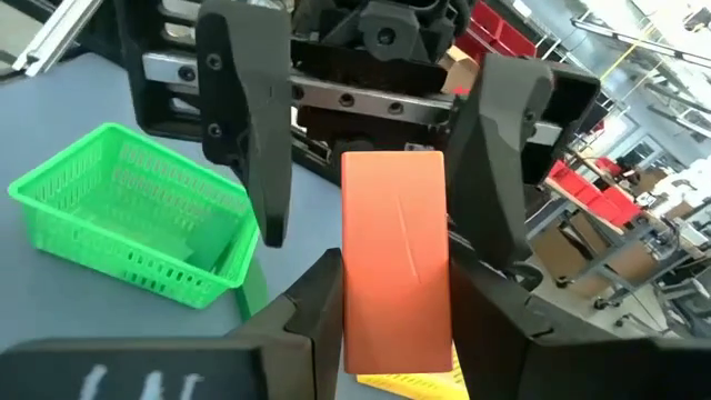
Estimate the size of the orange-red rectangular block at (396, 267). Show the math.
Real span: about 5.7 cm
Edges: (394, 152), (398, 372)
Span in the image = sqrt((398 - 394)^2 + (372 - 152)^2) = 220 px
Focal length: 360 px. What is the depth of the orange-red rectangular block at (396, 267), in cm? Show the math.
Depth = focal length * real span / span in the image = 360 * 5.7 / 220 = 9.3 cm
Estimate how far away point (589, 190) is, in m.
2.592
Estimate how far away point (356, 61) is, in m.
0.147
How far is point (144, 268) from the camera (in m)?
0.252
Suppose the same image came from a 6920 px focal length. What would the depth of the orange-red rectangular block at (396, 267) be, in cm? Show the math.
Depth = focal length * real span / span in the image = 6920 * 5.7 / 220 = 179.3 cm
